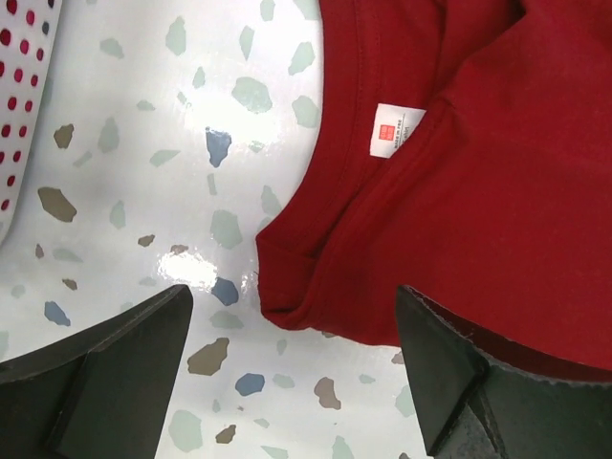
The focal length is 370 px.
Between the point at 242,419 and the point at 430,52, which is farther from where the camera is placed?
the point at 242,419

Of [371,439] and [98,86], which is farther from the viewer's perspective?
[371,439]

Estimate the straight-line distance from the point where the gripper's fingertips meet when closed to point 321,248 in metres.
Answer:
0.04

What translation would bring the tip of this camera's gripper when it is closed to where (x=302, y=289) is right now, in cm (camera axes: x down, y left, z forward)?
(0.3, -0.4, 3.3)

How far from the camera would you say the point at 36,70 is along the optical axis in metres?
0.15

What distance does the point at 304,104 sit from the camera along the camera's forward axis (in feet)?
0.58

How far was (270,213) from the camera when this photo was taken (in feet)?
0.60

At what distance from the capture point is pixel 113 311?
0.19m

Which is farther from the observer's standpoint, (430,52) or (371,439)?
(371,439)

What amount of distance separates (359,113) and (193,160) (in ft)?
0.27

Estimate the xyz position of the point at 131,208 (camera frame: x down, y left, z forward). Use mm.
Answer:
(-12, 89, 182)

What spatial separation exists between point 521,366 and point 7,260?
0.733 feet

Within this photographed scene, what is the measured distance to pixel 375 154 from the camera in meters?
0.18

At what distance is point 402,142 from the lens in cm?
18.0

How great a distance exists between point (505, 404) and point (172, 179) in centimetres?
16.4

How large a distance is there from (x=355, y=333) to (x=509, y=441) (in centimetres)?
12.3

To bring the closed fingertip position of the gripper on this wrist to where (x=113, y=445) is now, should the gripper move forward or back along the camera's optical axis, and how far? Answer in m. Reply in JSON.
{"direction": "back", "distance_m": 0.059}

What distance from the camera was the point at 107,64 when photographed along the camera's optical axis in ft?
0.57

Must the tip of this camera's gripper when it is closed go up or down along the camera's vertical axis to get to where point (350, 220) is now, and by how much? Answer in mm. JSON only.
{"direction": "up", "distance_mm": 30}

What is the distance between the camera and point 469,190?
17.9 centimetres

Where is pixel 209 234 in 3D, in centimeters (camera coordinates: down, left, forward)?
(0.1, 5.1, 18.4)

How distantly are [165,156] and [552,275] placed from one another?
0.20 metres

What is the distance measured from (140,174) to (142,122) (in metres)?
0.03

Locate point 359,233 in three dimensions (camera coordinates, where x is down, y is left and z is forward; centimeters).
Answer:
(0.1, -2.2, 17.9)

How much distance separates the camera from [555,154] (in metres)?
0.18
